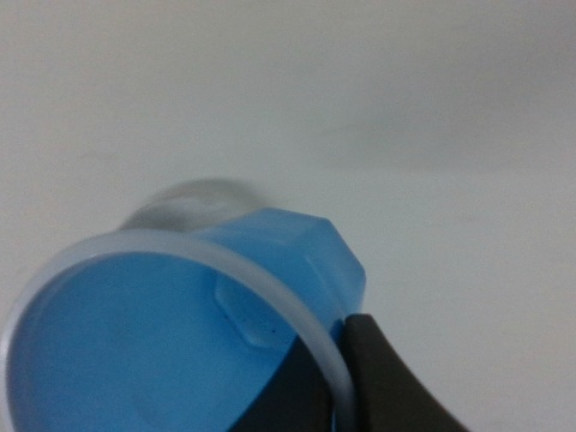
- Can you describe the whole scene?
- A blue object with a pale, curved rim fills the lower left, and a blue faceted shape sits right next to it. Something dark is at the bottom edge, and something whitish and rounded is partly hidden behind the blue objects. The rest of the view is a plain, pale surface with soft shadows.
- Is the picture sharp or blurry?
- Blurry and soft
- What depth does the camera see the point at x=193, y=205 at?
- 239 mm.
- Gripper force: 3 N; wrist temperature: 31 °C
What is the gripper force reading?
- The gripper force is 3 N.
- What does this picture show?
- It shows a close-up of a blue, round-rimmed object like a cup, with another blue faceted object beside it on a pale surface.
